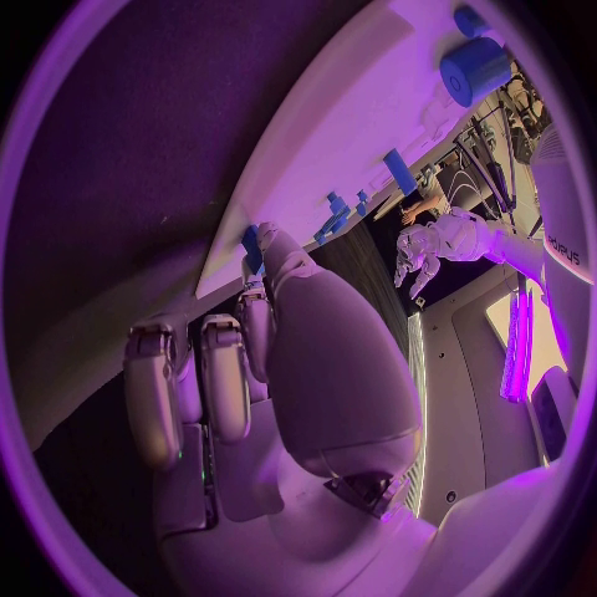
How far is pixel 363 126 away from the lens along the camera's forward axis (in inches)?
2.56

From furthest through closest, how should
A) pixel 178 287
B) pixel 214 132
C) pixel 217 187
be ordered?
1. pixel 178 287
2. pixel 217 187
3. pixel 214 132

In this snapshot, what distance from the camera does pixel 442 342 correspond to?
1.71 metres

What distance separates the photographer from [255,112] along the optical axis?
52 mm

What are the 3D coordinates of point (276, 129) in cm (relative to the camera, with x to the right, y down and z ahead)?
(-0.8, -5.9, 5.9)

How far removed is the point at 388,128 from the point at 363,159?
29 millimetres

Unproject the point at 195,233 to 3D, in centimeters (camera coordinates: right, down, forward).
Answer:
(-6.1, -3.2, 9.0)

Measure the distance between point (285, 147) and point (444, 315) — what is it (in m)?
3.08

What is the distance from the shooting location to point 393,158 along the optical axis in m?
0.12

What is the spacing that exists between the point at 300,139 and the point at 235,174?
1.50 inches

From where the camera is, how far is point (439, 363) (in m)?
1.52

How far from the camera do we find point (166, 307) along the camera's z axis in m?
0.13

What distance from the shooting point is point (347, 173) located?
113mm

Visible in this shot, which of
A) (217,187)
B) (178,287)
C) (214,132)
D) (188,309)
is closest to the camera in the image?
(214,132)

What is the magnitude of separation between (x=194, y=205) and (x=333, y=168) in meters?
0.09

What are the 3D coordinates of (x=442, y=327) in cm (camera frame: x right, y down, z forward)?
(218.2, 34.5, 188.7)

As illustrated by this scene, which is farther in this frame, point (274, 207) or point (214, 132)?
point (274, 207)

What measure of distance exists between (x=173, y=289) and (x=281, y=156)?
0.12 m

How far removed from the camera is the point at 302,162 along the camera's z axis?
0.230 ft

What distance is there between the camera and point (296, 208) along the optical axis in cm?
11.5

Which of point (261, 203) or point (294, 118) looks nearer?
point (294, 118)

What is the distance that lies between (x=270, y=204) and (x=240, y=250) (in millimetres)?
67
